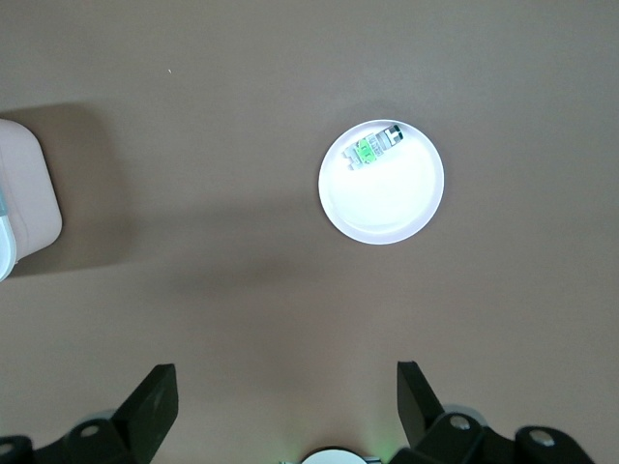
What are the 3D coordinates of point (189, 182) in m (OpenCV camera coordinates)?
(-0.190, -0.080, 0.579)

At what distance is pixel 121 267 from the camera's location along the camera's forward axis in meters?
0.617

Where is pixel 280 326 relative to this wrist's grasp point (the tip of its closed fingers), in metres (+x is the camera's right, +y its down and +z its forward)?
(-0.041, 0.097, 0.469)

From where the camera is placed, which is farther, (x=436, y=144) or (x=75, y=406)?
(x=75, y=406)

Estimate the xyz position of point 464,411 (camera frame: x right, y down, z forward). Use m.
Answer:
(0.272, 0.316, 0.660)

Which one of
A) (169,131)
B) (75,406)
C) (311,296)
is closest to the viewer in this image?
(169,131)

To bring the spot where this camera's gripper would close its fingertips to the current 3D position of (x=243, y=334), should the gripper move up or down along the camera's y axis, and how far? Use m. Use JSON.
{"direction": "down", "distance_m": 0.114}

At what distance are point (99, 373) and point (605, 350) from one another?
880 mm

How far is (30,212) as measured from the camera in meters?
0.521

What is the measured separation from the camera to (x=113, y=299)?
63.1 centimetres

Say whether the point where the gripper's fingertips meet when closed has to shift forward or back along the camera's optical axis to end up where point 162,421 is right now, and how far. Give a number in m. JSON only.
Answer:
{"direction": "back", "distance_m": 0.030}

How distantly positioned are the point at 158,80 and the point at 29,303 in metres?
0.442

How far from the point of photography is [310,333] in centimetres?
63.3

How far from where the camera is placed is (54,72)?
54.7cm

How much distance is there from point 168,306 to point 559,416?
0.710 metres

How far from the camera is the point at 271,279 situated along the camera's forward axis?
61.3 centimetres

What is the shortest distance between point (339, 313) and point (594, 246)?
1.360ft

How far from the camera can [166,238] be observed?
1.976ft

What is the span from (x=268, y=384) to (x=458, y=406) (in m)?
0.340

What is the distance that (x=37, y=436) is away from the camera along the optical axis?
705mm

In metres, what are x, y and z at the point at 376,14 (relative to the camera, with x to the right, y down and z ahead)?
(0.090, -0.303, 0.514)

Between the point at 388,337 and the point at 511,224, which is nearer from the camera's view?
the point at 511,224

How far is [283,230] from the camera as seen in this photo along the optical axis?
1.944ft

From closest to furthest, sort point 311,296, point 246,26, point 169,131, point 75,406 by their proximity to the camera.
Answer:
point 246,26, point 169,131, point 311,296, point 75,406

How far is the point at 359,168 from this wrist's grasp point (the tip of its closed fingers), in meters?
0.439

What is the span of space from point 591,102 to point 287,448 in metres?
0.755
